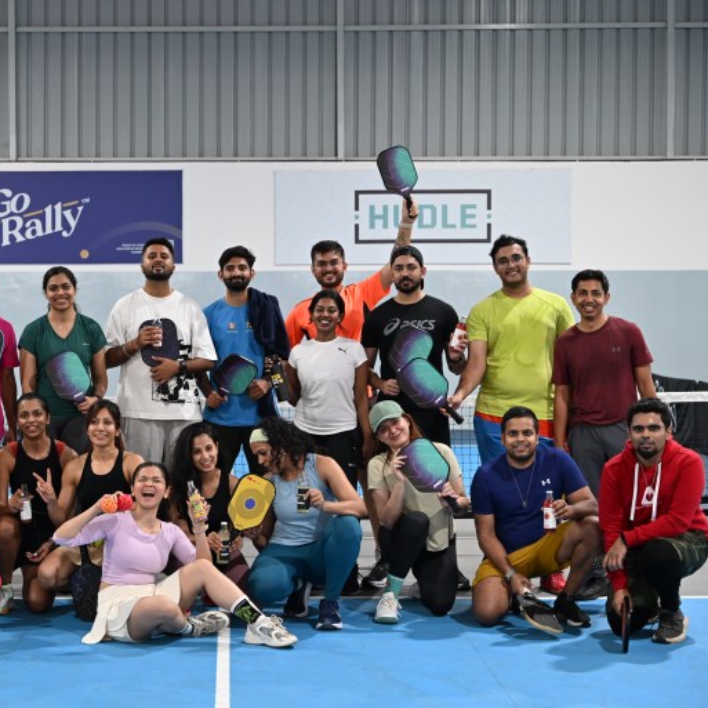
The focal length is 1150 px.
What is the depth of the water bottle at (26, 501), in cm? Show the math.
Edge pixels: (26, 484), (26, 523)
Physical span ≈ 22.4 cm
Apparent span = 523 - 484 = 39 px
Distance = focal length × physical span / apparent span = 1150 × 22.4 / 39 = 660.5 cm
